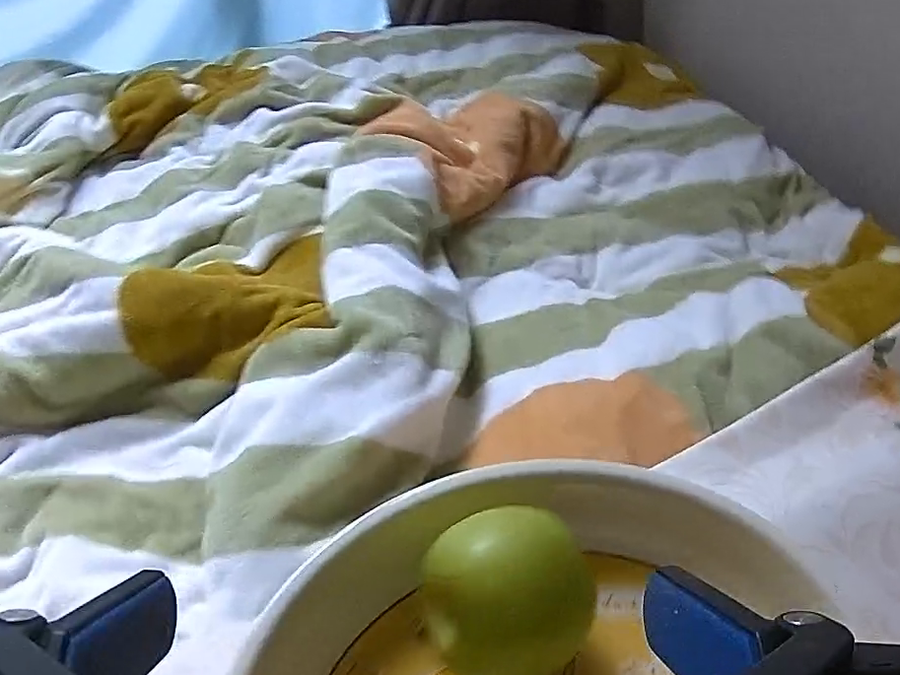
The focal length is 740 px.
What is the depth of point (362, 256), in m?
0.559
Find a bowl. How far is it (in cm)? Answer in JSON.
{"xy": [606, 486], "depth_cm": 22.5}
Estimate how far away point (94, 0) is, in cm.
102.1
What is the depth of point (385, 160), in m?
0.657
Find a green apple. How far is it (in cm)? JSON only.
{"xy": [508, 599], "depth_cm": 18.4}
